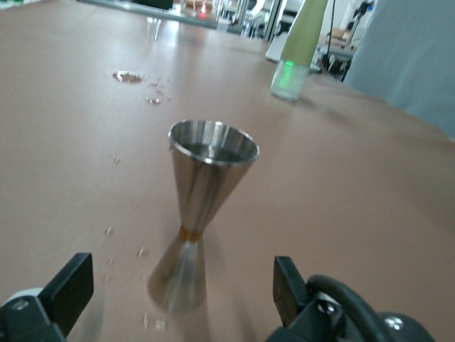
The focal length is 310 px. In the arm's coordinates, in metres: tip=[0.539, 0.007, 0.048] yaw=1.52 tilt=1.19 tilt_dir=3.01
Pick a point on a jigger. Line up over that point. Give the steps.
Jigger: pixel (202, 198)
Going straight down, the gripper lands at: (170, 330)
Gap right in the image ≈ 0.003 m
Gap up in the image ≈ 0.016 m
Image right, in the arm's axes = (cos(yaw), sin(yaw)) = (cos(1.52), sin(1.52)) = (0.051, 0.999)
Image up, in the arm's axes = (-sin(yaw), cos(yaw)) = (-0.999, 0.051)
Move = gap right · image right + gap up · image up = 0.003 · (0.051, 0.999) + 0.016 · (-0.999, 0.051) = (-0.016, 0.004) m
Goal = tip + move = (0.539, 0.007) + (-0.016, 0.004) = (0.523, 0.011) m
Distance to move = √((-0.016)² + 0.004²) = 0.016 m
Already lined up (within 0.02 m)? 0.016 < 0.02, so yes
